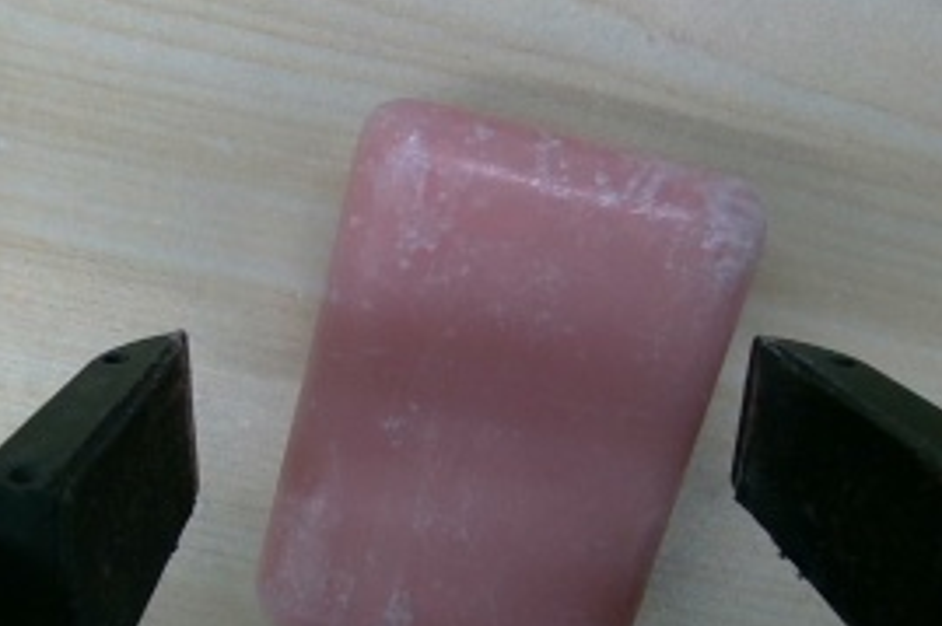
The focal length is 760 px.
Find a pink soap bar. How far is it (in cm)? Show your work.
Location: (544, 253)
Endpoints: (308, 359), (689, 454)
Size in the image = sqrt((689 - 308)^2 + (454 - 359)^2) = 393 px
Actual size ≈ 5.1 cm
Depth = focal length * actual size / size in the image = 760 * 5.1 / 393 = 9.9 cm
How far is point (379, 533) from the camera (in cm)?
10.2
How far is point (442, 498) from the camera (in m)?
0.101
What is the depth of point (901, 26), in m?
0.113
